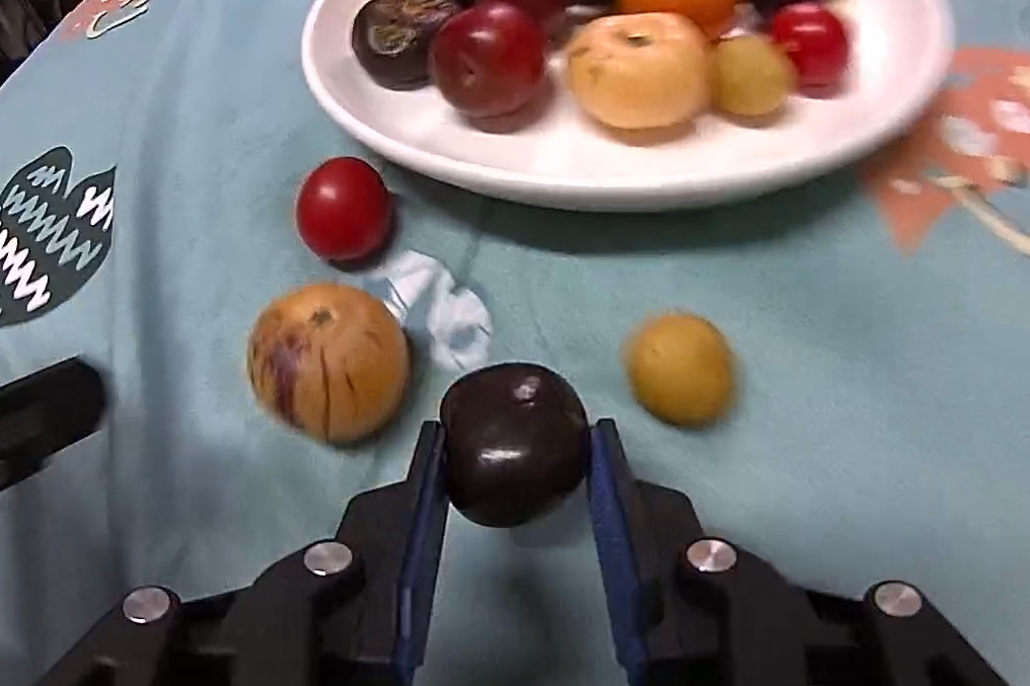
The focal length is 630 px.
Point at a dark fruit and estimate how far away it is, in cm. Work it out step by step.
Pixel: (516, 427)
Opposite edges: (444, 451), (589, 436)
Span in the image = √((589 - 444)² + (451 - 436)²) = 146 px
Actual span ≈ 2.7 cm
Distance = focal length × actual span / span in the image = 630 × 2.7 / 146 = 11.7 cm
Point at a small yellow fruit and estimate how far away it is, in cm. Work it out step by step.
Pixel: (679, 358)
Opposite edges: (678, 312), (678, 425)
Span in the image = 425 - 312 = 113 px
Actual span ≈ 2.6 cm
Distance = focal length × actual span / span in the image = 630 × 2.6 / 113 = 14.5 cm
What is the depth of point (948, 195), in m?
0.166
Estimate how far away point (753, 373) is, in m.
0.150
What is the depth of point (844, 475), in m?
0.130
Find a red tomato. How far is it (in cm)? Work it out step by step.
Pixel: (347, 208)
Opposite edges: (344, 157), (344, 261)
Span in the image = 261 - 157 = 104 px
Actual span ≈ 3.3 cm
Distance = focal length × actual span / span in the image = 630 × 3.3 / 104 = 20.0 cm
